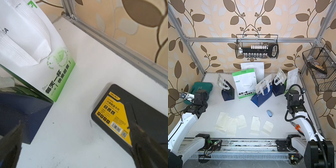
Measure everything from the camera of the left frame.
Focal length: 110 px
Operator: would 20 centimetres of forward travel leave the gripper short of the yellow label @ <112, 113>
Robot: no
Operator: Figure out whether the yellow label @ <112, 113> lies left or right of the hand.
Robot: It's right for the yellow label @ <112, 113>.
